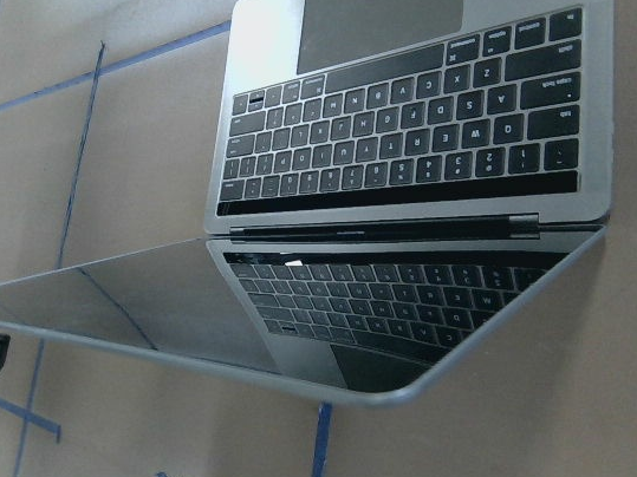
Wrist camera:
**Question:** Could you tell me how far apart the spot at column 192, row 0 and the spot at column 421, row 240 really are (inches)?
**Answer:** 15.1 inches

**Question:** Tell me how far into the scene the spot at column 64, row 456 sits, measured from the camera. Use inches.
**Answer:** 21.0 inches

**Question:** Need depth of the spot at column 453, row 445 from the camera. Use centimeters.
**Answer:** 29.9 centimeters

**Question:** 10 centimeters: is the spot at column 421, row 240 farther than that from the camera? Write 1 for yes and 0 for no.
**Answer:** 1

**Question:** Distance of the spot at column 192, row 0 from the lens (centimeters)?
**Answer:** 55.7 centimeters

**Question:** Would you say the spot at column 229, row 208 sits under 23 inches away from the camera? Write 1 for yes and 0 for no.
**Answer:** 1

